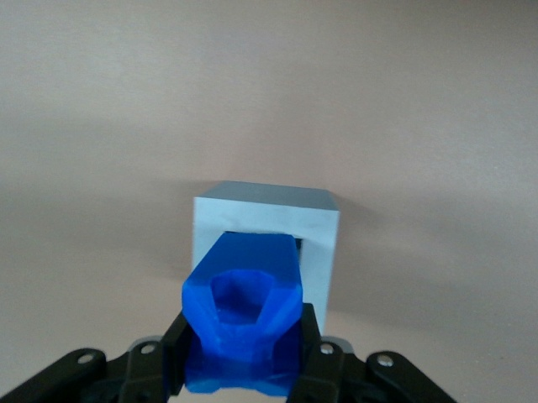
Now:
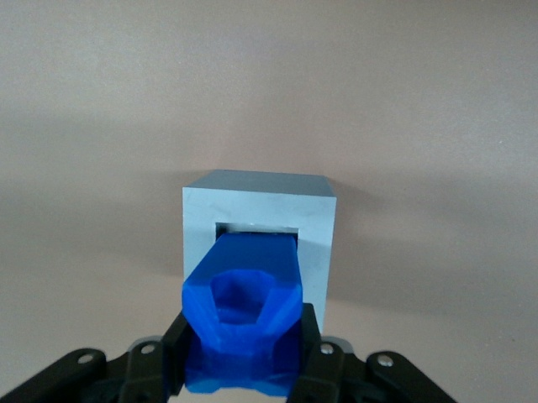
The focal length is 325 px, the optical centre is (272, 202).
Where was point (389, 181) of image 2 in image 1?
[390, 199]
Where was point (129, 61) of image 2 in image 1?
[150, 72]
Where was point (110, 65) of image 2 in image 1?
[132, 74]
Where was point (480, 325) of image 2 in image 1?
[470, 342]
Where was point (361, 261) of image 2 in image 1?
[359, 274]
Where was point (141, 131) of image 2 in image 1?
[157, 138]
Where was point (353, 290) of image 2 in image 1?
[350, 302]
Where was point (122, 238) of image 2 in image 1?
[130, 239]
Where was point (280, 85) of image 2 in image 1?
[291, 102]
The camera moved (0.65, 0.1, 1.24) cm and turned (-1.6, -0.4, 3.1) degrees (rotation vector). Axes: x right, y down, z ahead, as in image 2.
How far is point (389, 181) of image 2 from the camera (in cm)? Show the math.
Same point in image 1: (390, 199)
Lens distortion: small
Corrected for the turn = (390, 199) rotated by (1.6, 0.4, -3.1) degrees = (392, 183)
Disparity in x = 392 - 389 = 3 px, too small to triangulate
Depth ≈ 25.8 cm
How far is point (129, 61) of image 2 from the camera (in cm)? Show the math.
Same point in image 1: (150, 72)
Lens distortion: small
Corrected for the turn = (150, 72) rotated by (1.6, 0.4, -3.1) degrees = (144, 69)
Disparity in x = 144 - 129 = 15 px
Pixels from centre = 144 - 272 = -128 px
Depth = (focal length × move right - pixels from centre × move ahead) / disparity = (325 × 0.65 - (-128) × 1.24) / 15 = (211.25 - (-158.72)) / 15 = 369.97 / 15 = 24.7 cm
